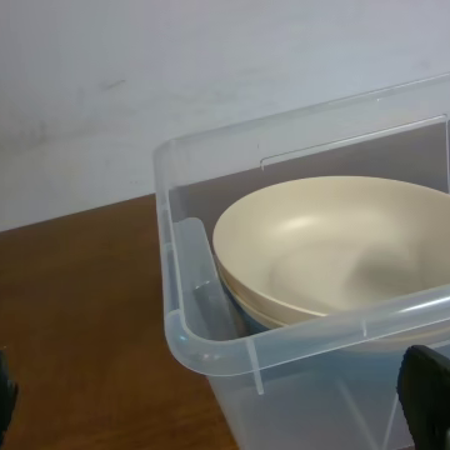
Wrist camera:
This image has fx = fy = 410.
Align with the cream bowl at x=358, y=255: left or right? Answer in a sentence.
The cream bowl at x=358, y=255 lies to the gripper's right.

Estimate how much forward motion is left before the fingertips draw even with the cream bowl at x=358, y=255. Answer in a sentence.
In the gripper's forward direction, the gap from the tips to the cream bowl at x=358, y=255 measures 0.235m.

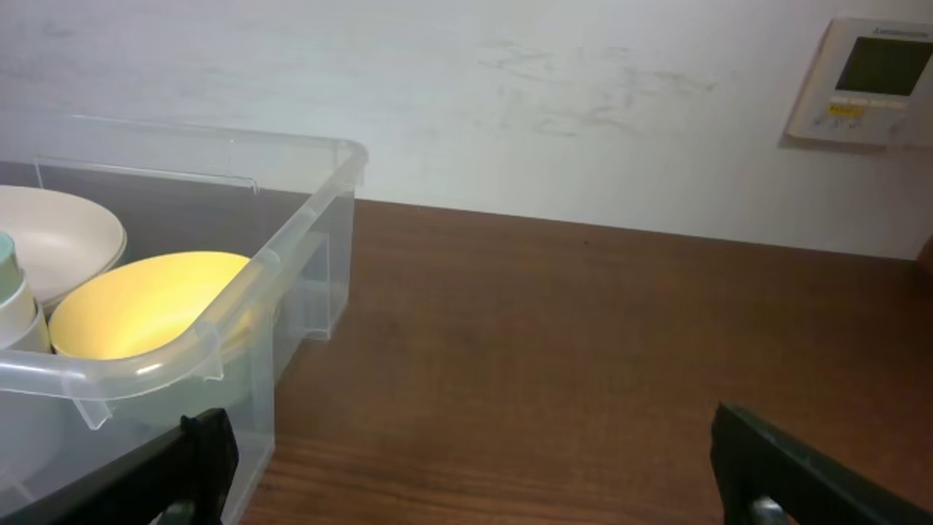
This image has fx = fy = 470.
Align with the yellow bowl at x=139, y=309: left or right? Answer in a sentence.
The yellow bowl at x=139, y=309 lies to the gripper's left.

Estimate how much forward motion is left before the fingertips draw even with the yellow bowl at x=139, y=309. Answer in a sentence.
In the gripper's forward direction, the gap from the tips to the yellow bowl at x=139, y=309 measures 0.201m.

